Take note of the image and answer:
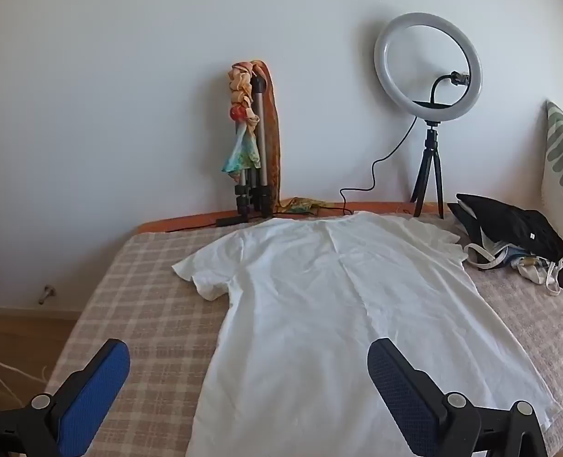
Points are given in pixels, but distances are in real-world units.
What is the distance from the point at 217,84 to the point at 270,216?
31.1 centimetres

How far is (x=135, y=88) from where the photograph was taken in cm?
50.7

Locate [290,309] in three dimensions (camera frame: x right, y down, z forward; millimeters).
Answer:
(12, 105, 355)

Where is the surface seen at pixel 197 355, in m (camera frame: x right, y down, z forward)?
(-0.097, 0.150, 0.298)

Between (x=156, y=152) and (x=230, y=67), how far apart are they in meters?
0.251

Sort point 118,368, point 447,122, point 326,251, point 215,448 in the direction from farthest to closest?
point 447,122 → point 326,251 → point 215,448 → point 118,368

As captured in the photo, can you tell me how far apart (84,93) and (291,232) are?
0.577m

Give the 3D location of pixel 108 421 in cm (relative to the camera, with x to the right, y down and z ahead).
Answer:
(-18.2, 20.5, 20.6)

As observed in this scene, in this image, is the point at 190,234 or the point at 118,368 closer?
the point at 118,368

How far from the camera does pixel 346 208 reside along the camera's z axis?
25.73 inches

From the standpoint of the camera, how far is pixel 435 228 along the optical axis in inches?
20.79

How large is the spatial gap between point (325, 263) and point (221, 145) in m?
0.346

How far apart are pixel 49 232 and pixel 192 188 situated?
483 mm

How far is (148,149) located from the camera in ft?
1.890

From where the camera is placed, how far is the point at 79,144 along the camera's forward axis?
540mm

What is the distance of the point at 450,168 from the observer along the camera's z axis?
0.662 m

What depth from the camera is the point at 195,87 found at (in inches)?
20.82

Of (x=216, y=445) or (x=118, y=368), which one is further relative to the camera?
(x=216, y=445)

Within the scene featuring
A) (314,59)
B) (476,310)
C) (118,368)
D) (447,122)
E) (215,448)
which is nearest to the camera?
(118,368)

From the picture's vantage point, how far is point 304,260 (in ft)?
1.489

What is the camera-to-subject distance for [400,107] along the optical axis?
1.917 ft

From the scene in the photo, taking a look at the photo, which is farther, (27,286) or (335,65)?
(27,286)

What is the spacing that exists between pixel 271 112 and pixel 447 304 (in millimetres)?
465
